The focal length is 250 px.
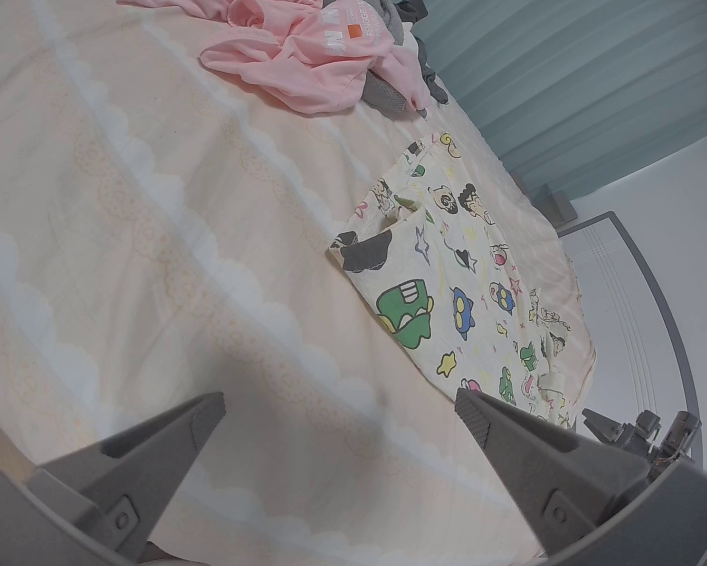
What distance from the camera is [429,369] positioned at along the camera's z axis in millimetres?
168

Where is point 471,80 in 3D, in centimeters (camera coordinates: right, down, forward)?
(66.2, -109.1, 101.4)

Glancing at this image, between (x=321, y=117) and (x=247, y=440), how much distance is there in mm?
235

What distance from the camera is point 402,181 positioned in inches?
9.40

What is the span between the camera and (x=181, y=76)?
108mm

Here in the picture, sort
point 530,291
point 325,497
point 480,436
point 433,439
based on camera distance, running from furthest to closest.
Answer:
1. point 530,291
2. point 433,439
3. point 325,497
4. point 480,436

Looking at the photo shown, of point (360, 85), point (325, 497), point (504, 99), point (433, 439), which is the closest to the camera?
point (325, 497)

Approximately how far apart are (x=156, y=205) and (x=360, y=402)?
0.145 meters

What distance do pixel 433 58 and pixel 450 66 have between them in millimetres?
101

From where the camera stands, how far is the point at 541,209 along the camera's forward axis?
127.8cm

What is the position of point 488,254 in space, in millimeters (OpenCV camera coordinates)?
(187, -38, 314)

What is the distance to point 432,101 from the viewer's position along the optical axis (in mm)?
520

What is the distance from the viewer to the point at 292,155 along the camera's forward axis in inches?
6.03

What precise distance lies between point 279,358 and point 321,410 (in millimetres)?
35

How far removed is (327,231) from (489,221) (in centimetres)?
30.0

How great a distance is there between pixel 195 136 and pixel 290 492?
190mm

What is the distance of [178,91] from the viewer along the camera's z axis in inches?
4.13

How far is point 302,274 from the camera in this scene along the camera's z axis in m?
0.131

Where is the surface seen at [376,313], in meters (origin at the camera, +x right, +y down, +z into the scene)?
(0.014, 0.019, 0.152)

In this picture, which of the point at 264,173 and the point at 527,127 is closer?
the point at 264,173

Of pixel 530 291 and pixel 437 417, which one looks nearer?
pixel 437 417

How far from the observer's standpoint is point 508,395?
23.7cm

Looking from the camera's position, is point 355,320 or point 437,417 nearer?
point 355,320
